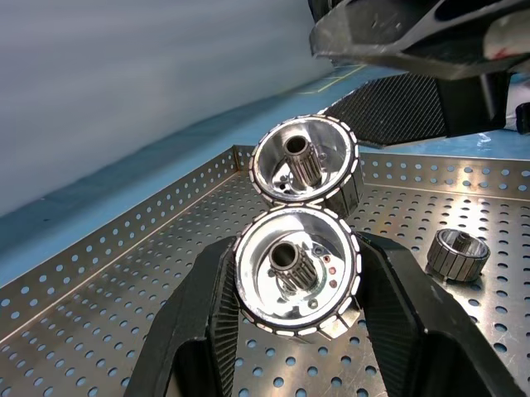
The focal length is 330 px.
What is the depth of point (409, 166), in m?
0.353
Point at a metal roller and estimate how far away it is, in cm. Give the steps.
Position in the image: (306, 161)
Edges: (252, 153), (360, 170)
Span in pixels = sqrt((360 - 252)^2 + (170 - 153)^2) = 109 px
Real span ≈ 3.5 cm
Depth = focal length * real span / span in pixels = 330 * 3.5 / 109 = 10.6 cm
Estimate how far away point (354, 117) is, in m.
0.120
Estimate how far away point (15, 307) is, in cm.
27.0
